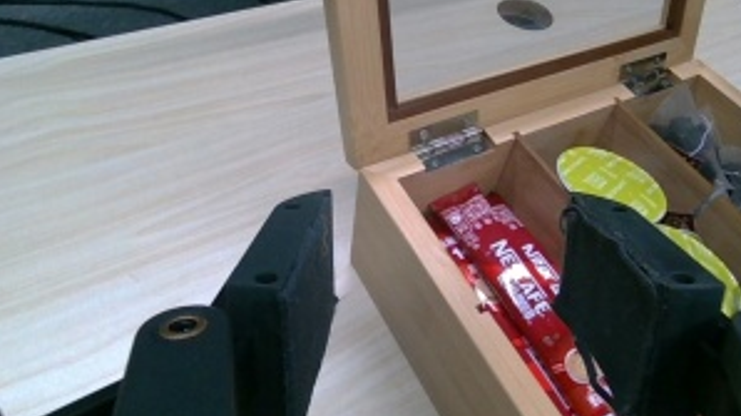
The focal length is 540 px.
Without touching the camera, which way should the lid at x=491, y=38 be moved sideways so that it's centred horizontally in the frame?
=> left
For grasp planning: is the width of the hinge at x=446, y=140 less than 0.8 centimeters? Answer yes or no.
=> no
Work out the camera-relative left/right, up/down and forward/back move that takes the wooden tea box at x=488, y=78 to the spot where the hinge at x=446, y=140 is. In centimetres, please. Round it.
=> 2 centimeters to the left, then 3 centimeters down, then 1 centimeter back
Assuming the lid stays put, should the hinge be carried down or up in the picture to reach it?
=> up
